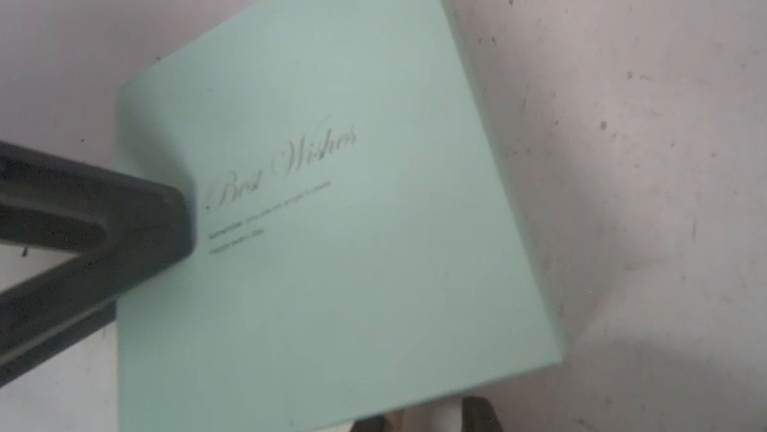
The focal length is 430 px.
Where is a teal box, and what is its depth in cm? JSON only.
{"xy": [353, 298], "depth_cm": 8.3}
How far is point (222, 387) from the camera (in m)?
0.089
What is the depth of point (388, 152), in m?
0.089
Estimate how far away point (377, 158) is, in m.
0.089
